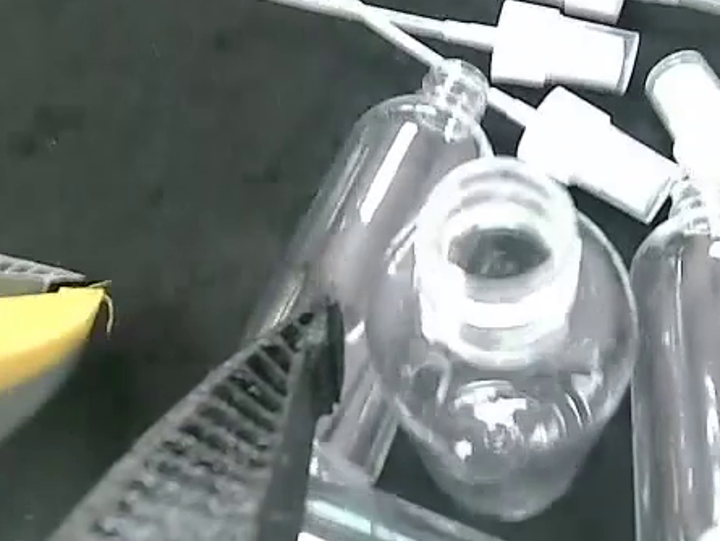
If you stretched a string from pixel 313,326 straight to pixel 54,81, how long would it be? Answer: about 189 millimeters
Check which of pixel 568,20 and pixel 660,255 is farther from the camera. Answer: pixel 568,20
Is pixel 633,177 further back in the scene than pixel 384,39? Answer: no
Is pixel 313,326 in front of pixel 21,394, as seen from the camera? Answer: yes
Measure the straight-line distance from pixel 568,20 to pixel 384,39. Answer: about 61 millimeters
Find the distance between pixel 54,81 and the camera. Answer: about 265 millimeters
